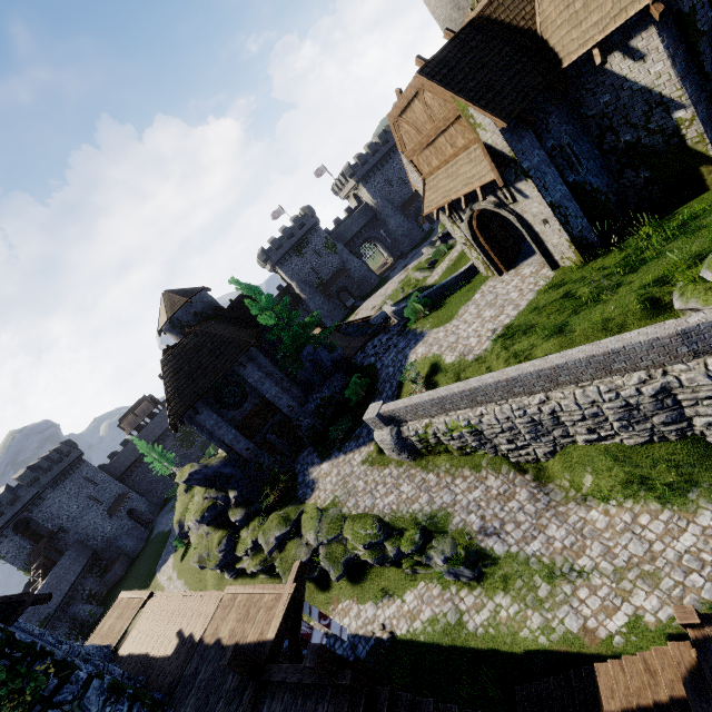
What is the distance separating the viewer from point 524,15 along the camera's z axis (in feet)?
39.2

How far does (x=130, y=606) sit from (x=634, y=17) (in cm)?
2917

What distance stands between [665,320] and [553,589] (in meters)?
8.31

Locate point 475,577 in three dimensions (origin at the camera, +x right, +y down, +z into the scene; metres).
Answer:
(4.21, 7.82, 12.55)

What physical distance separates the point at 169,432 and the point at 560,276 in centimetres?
6284

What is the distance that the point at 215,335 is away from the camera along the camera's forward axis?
22484 millimetres

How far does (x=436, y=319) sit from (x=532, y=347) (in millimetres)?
7755

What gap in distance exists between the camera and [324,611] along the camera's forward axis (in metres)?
16.6

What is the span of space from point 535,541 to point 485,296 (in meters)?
10.8

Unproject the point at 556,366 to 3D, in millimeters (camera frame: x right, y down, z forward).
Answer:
(6222, 327, 11031)

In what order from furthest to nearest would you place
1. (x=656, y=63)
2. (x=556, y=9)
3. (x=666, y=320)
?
(x=556, y=9) > (x=656, y=63) > (x=666, y=320)

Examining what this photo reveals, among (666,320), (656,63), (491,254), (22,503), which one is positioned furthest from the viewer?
(22,503)

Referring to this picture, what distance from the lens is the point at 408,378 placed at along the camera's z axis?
1703 cm

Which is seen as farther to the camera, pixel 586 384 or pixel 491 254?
pixel 491 254

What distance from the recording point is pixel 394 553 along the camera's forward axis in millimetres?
14578

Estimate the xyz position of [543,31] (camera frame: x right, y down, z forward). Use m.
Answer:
(6.15, -10.63, 11.67)

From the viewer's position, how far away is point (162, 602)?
50.1 feet

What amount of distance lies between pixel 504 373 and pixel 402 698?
9328 millimetres

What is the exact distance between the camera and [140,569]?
133 feet

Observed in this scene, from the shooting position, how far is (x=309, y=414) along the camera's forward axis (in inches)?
930

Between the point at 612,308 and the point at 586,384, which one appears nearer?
the point at 612,308

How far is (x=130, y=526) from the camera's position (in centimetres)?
4975

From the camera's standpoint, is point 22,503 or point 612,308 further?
point 22,503
